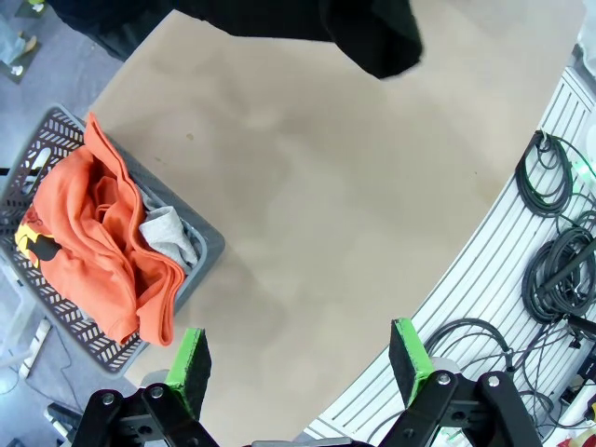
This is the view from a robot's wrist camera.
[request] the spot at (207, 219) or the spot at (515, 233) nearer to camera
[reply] spot at (207, 219)
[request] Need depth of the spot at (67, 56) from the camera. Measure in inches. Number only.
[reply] 53.8
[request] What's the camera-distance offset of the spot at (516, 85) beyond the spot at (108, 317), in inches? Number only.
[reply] 5.2
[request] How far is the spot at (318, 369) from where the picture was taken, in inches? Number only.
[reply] 18.0
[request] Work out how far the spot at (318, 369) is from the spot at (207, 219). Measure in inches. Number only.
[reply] 10.5
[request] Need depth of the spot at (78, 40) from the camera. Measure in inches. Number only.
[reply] 53.6
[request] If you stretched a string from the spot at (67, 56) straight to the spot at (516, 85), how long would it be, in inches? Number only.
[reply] 78.3
